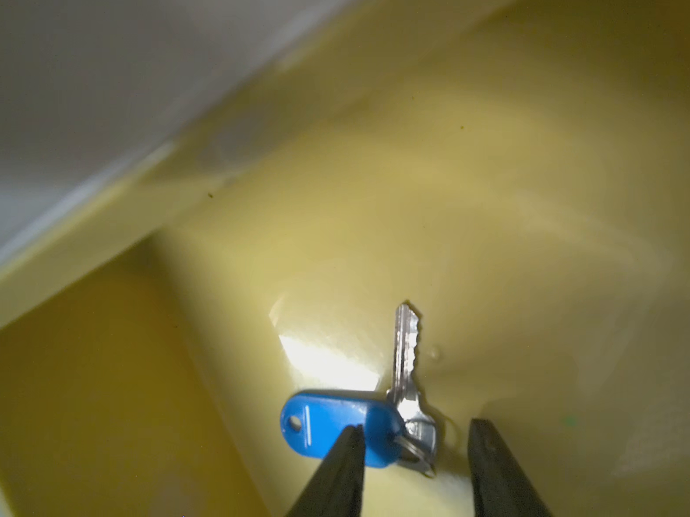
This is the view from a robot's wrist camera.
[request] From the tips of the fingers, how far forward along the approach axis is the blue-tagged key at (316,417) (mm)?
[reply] 10 mm.
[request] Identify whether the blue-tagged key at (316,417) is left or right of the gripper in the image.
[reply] Left.
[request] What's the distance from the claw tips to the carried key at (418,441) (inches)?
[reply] 0.4 in.
